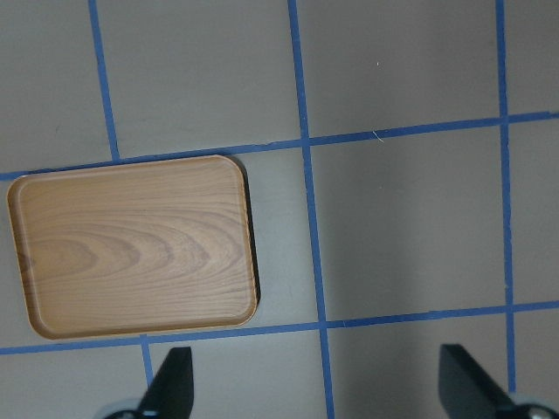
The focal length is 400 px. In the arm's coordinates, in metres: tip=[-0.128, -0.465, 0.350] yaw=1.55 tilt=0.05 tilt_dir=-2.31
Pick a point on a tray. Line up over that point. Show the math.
Tray: at (130, 249)
Spot straight below the gripper: (304, 232)
Error right in the picture ≈ -0.228 m
Error up in the picture ≈ -0.019 m
Picture right, in the arm's axes = (cos(yaw), sin(yaw)) = (cos(1.55), sin(1.55)) = (0.021, 1.000)
Picture up, in the arm's axes = (-sin(yaw), cos(yaw)) = (-1.000, 0.021)
Move = error right · picture right + error up · picture up = -0.228 · (0.021, 1.000) + (-0.019) · (-1.000, 0.021) = (0.014, -0.228) m
New position = tip + move = (-0.128, -0.465) + (0.014, -0.228) = (-0.114, -0.693) m
Distance to move = √(0.014² + (-0.228)²) = 0.228 m
Already lined up (within 0.02 m)? 0.228 ≥ 0.02, so no
